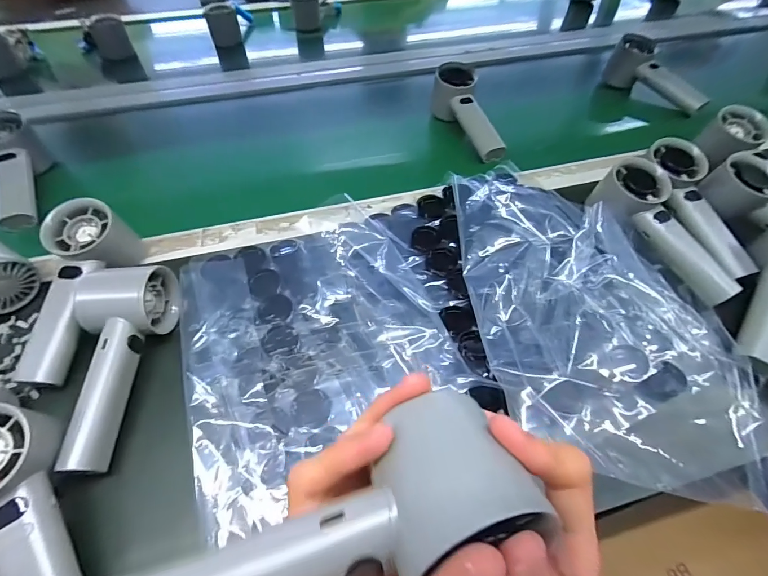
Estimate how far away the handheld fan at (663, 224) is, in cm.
37.6
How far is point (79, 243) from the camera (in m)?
0.309
